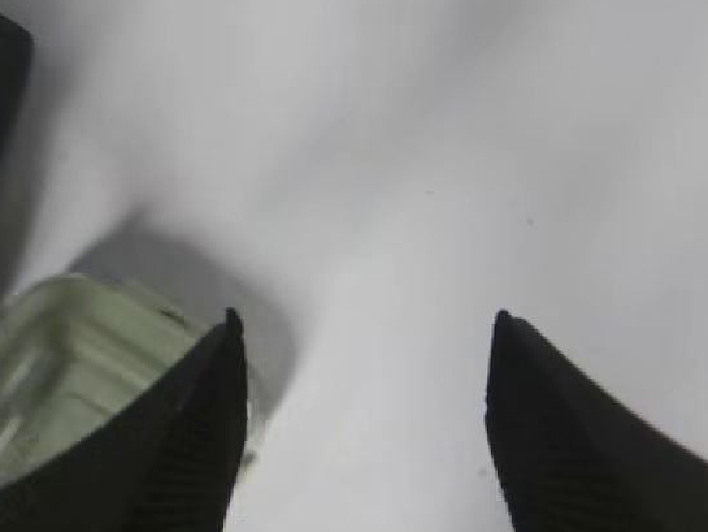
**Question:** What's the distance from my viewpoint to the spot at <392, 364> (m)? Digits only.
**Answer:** 0.292

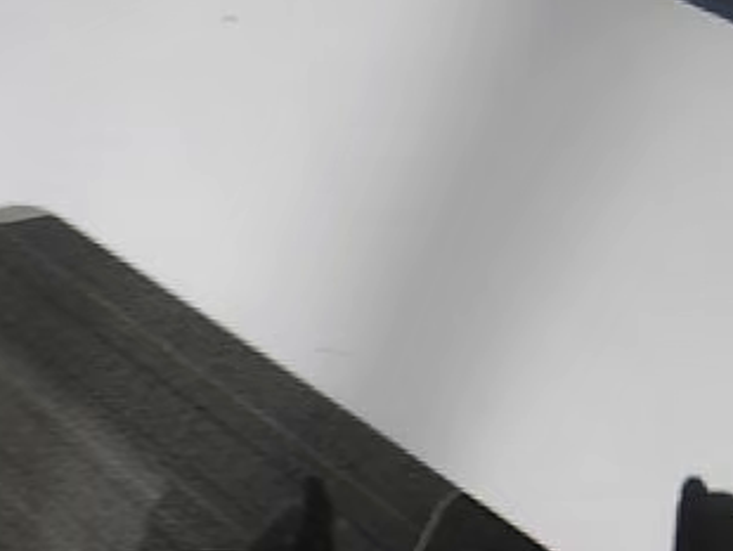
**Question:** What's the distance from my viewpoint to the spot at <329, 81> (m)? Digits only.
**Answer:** 0.363

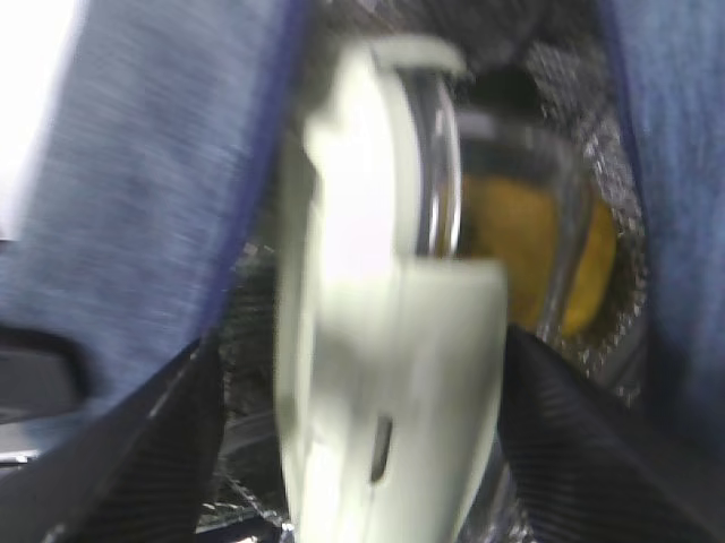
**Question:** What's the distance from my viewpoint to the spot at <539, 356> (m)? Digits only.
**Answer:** 0.102

